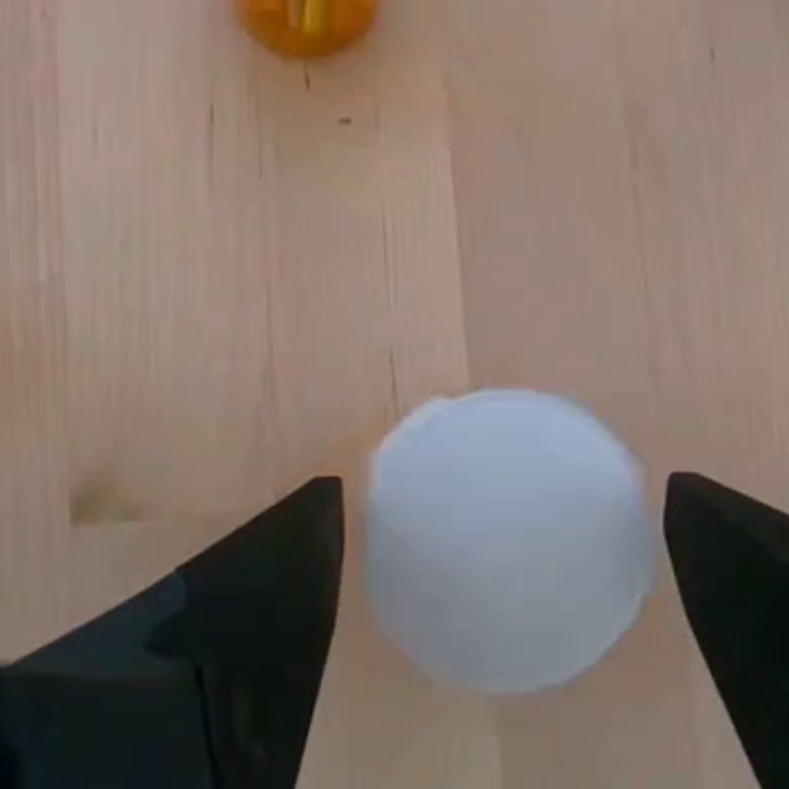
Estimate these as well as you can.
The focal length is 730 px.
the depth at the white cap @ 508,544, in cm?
about 11 centimetres

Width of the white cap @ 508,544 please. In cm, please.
about 4 centimetres

